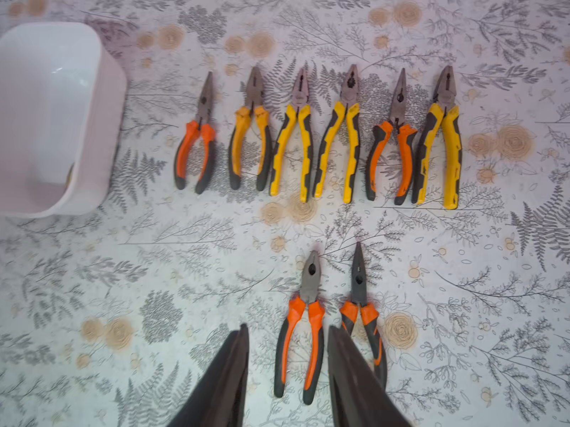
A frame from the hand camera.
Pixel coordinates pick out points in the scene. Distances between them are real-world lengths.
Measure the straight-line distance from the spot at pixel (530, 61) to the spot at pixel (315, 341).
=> 45.0 cm
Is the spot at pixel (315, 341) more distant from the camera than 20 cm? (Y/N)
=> Y
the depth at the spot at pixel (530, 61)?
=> 32.1 cm
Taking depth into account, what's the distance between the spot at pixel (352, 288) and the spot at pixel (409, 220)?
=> 11.1 cm
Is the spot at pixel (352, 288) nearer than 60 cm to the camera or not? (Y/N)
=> Y
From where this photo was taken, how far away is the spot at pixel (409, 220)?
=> 30.9 cm
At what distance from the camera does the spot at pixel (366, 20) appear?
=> 35.3 cm
